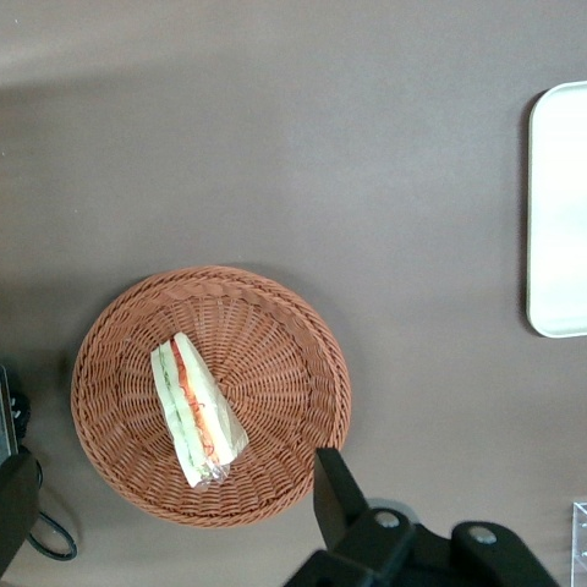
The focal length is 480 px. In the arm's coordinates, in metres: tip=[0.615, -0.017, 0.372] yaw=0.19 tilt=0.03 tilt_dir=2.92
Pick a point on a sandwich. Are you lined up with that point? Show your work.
Sandwich: pixel (208, 437)
Spot straight below the gripper: (235, 298)
Error right in the image ≈ -0.024 m
Error up in the image ≈ -0.120 m
Image right, in the arm's axes = (cos(yaw), sin(yaw)) = (cos(0.19), sin(0.19)) = (0.982, 0.189)
Image up, in the arm's axes = (-sin(yaw), cos(yaw)) = (-0.189, 0.982)
Move = error right · image right + error up · image up = -0.024 · (0.982, 0.189) + (-0.120) · (-0.189, 0.982) = (-0.001, -0.122) m
Target = tip + move = (0.615, -0.017) + (-0.001, -0.122) = (0.614, -0.139) m
Length of the move = √((-0.001)² + (-0.122)²) = 0.122 m
Lined up (within 0.02 m)? 0.122 ≥ 0.02, so no
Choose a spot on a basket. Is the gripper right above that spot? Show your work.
Basket: pixel (274, 357)
Spot straight below the gripper: (235, 298)
Error right in the image ≈ 0.042 m
Error up in the image ≈ -0.068 m
Image right, in the arm's axes = (cos(yaw), sin(yaw)) = (cos(0.19), sin(0.19)) = (0.982, 0.189)
Image up, in the arm's axes = (-sin(yaw), cos(yaw)) = (-0.189, 0.982)
Move = error right · image right + error up · image up = 0.042 · (0.982, 0.189) + (-0.068) · (-0.189, 0.982) = (0.054, -0.059) m
Target = tip + move = (0.615, -0.017) + (0.054, -0.059) = (0.669, -0.076) m
Length of the move = √(0.054² + (-0.059)²) = 0.080 m
Lined up (within 0.02 m)? 0.080 ≥ 0.02, so no
